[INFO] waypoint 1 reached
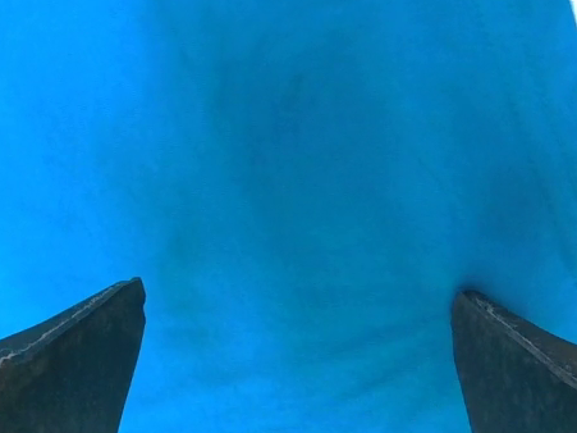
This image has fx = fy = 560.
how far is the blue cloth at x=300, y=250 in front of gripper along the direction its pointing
Roughly 0.7 inches.
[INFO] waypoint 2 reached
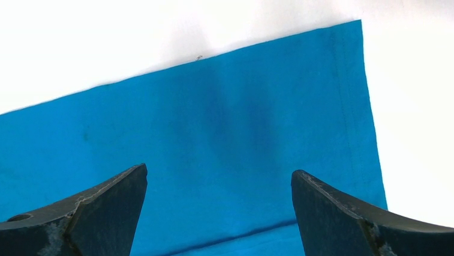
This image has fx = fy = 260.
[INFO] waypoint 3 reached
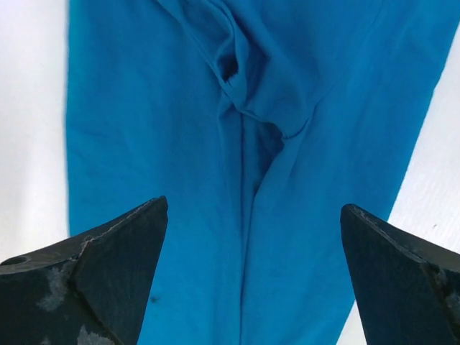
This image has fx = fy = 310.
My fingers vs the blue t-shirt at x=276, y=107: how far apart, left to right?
About 0.6 inches right.
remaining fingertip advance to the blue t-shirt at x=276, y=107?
Estimated 2.9 inches.
